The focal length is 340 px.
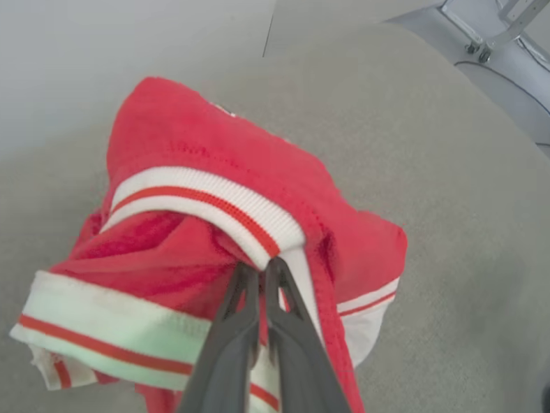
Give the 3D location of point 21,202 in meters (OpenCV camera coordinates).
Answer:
(-0.219, -0.004, 0.288)

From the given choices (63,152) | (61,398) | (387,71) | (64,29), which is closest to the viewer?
(61,398)

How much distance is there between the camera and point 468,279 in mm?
366

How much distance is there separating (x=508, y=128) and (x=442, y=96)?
0.118 metres

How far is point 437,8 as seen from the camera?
4.213ft

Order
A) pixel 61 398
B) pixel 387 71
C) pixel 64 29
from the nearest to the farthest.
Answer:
pixel 61 398 → pixel 64 29 → pixel 387 71

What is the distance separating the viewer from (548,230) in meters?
0.443

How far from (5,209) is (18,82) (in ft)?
0.728

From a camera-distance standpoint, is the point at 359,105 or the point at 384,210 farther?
the point at 359,105

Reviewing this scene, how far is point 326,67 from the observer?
481 millimetres

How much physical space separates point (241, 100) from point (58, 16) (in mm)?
233

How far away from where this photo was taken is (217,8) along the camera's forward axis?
0.542 m

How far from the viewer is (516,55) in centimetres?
140.1

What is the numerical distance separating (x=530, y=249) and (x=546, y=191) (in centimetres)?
11.7

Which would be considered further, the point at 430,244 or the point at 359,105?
the point at 359,105

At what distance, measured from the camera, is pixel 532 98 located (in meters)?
1.297

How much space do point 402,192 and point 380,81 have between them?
196mm

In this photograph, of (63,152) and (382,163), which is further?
(382,163)

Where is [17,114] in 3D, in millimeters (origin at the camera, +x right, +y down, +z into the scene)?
(-344, -123, 442)

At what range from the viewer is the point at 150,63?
53.4cm

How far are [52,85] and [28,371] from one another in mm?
376

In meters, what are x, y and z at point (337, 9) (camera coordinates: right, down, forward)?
(0.161, -0.509, 0.882)

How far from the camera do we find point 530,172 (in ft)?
1.606
